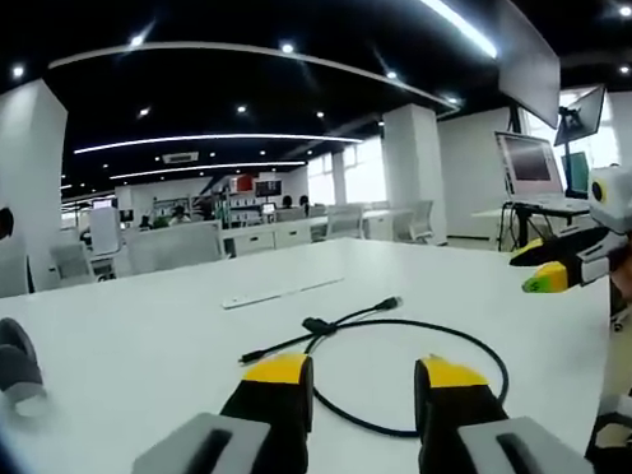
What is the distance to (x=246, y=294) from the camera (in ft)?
2.11

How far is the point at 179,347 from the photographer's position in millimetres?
379

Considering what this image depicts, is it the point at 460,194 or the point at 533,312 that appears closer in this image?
the point at 533,312

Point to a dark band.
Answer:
[317,325]

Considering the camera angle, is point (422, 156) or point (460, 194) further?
point (460, 194)

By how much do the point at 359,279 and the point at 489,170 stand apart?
5.49 m

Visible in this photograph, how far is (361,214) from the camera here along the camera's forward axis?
310.4cm

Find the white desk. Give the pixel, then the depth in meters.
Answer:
(161, 344), 0.386 meters

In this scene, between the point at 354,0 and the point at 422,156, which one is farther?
the point at 422,156

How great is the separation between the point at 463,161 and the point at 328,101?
324.1 centimetres

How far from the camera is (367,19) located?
240.4cm

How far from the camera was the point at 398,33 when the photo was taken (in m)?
2.63

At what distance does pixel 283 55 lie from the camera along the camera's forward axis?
2.75 m

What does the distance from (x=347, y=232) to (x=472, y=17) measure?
9.973ft

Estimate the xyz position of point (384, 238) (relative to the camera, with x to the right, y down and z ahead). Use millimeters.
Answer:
(896, 27, 3474)

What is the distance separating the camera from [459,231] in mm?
5522

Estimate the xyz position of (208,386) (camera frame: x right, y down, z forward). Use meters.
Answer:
(-0.140, 0.182, 0.277)

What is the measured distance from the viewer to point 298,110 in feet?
16.54

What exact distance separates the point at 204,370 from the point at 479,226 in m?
5.97
